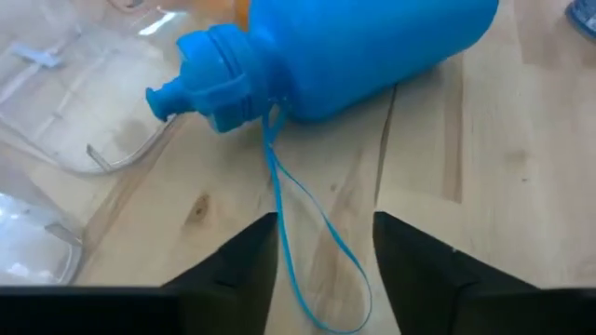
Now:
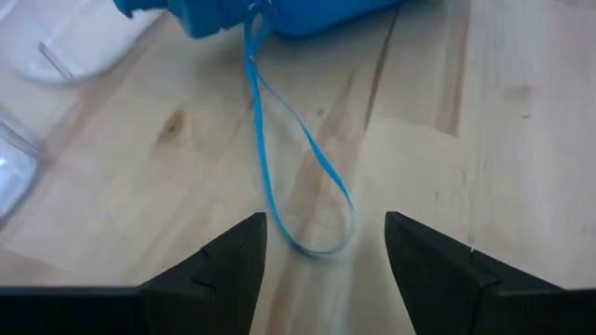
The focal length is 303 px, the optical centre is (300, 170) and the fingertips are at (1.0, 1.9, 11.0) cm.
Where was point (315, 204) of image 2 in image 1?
[333, 281]
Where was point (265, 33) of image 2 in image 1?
[281, 120]
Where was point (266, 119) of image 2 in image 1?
[285, 198]
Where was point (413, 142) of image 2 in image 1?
[420, 212]
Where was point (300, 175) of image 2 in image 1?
[318, 253]
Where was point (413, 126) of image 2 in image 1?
[419, 195]
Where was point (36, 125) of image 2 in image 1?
[79, 214]
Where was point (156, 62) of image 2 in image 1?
[184, 149]
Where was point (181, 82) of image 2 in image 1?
[206, 166]
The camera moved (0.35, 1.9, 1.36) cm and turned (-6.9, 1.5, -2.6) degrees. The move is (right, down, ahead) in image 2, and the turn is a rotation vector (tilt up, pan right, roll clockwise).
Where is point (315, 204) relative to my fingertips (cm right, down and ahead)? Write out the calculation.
Match in image 1: (333, 281)
Lens distortion: small
Without the rotation = (333, 281) rotated by (6.9, -1.5, 2.6) degrees = (320, 242)
Disparity in y = 242 - 204 = 38 px
Pixels from centre = 242 - 170 = 72 px
Depth = (focal length * move down - pixels from centre * move ahead) / disparity = (303 * 1.9 - 72 * 1.36) / 38 = (575.7 - 97.92) / 38 = 477.78 / 38 = 12.6 cm
Right of the camera = (x - centre x) * depth / focal length = (315 - 300) * 12.6 / 303 = 0.6 cm
Down from the camera = (y - centre y) * depth / focal length = (204 - 170) * 12.6 / 303 = 1.4 cm
Offset = (right, down, depth) - fingertips = (0.6, 1.4, 12.6) - (1.0, 1.9, 11.0) = (-0.4, -0.5, 1.6) cm
Is that point where the fingertips would close? no
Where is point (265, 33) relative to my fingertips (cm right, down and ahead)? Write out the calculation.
Match in image 1: (281, 120)
Lens distortion: small
Without the rotation = (281, 120) rotated by (6.9, -1.5, 2.6) degrees = (276, 80)
Disparity in y = 80 - 33 = 47 px
Pixels from centre = 80 - 170 = -90 px
Depth = (focal length * move down - pixels from centre * move ahead) / disparity = (303 * 1.9 - (-90) * 1.36) / 47 = (575.7 - (-122.4)) / 47 = 698.1 / 47 = 14.9 cm
Right of the camera = (x - centre x) * depth / focal length = (265 - 300) * 14.9 / 303 = -1.7 cm
Down from the camera = (y - centre y) * depth / focal length = (33 - 170) * 14.9 / 303 = -6.7 cm
Offset = (right, down, depth) - fingertips = (-1.7, -6.7, 14.9) - (1.0, 1.9, 11.0) = (-2.7, -8.6, 3.9) cm
Is that point where the fingertips would close? no
